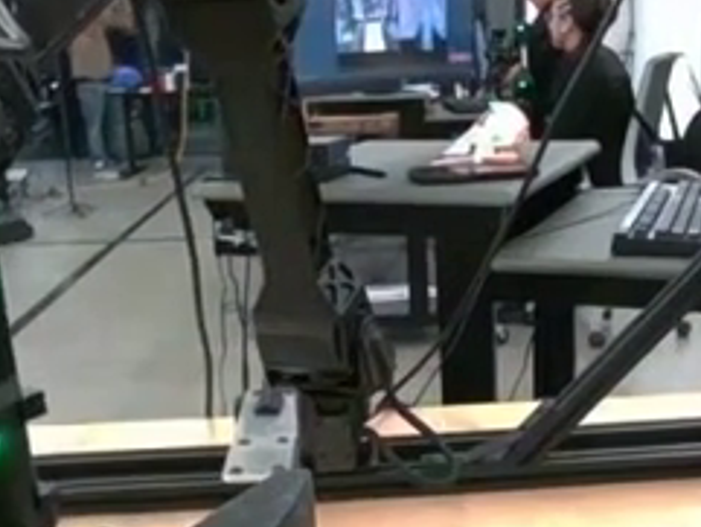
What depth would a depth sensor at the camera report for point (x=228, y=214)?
135.5cm.
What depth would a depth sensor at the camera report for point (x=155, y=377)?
372.2cm.
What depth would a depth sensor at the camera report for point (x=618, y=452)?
71.7cm.
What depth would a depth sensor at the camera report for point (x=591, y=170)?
190.7cm.
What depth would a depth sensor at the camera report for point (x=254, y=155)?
59.7cm.
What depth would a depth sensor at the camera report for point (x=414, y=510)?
67.6cm.
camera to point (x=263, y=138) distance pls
58.9cm.
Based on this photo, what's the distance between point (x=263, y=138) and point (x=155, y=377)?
325.0cm.
